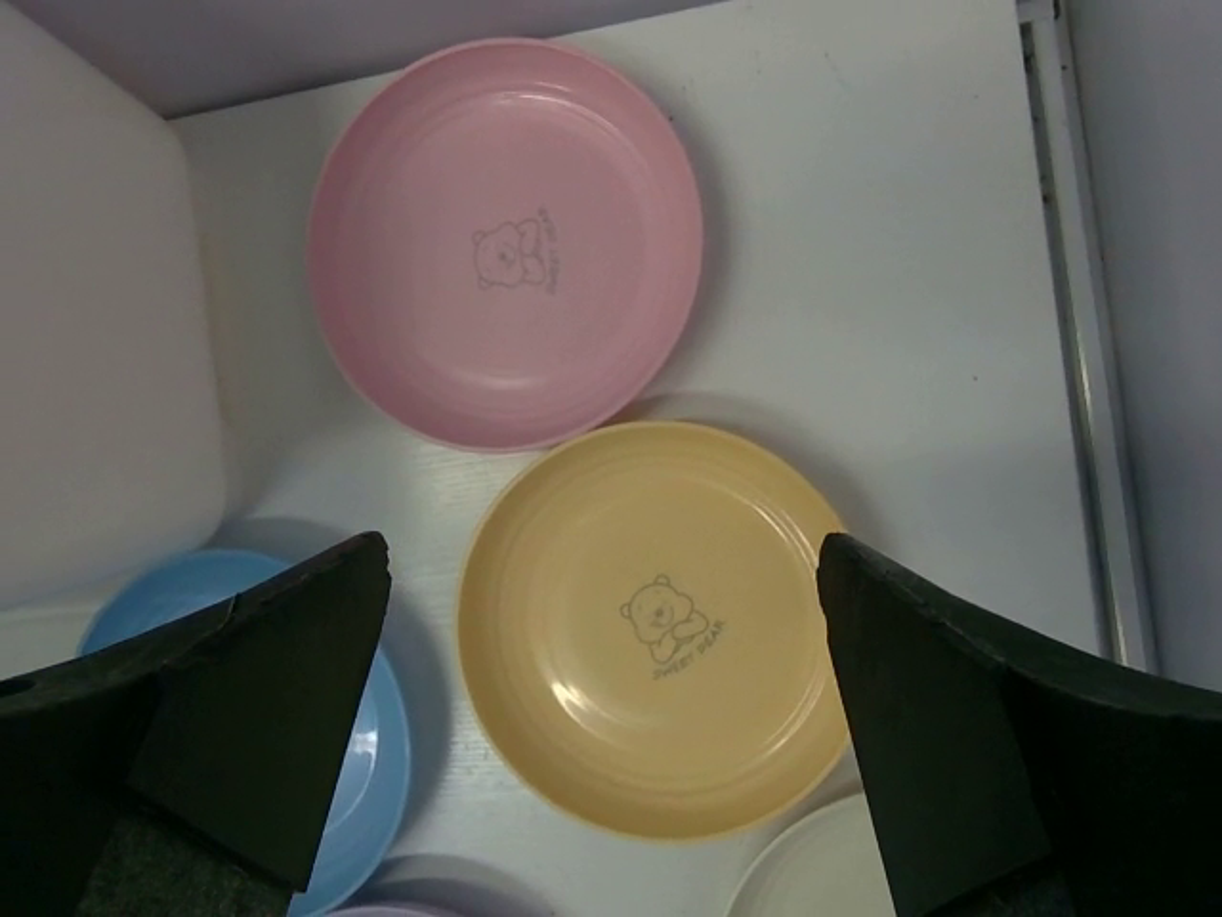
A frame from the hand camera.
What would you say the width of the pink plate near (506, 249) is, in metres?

0.199 metres

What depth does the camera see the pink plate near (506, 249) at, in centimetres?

38.1 centimetres

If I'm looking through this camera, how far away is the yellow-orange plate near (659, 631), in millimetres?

372 millimetres

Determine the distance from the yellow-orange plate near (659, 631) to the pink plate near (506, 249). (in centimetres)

20.7 centimetres

